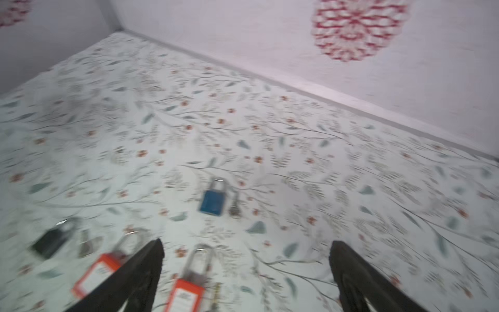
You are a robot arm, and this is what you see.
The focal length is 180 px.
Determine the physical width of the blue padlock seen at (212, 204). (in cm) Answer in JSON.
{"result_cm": 3.5}
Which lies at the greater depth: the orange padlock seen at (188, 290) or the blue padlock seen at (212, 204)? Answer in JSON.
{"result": "blue padlock"}
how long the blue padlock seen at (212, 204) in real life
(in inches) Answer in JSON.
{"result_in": 2.6}
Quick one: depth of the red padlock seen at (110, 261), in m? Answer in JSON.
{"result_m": 0.240}
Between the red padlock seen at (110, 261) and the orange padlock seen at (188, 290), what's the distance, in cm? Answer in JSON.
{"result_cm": 11.5}
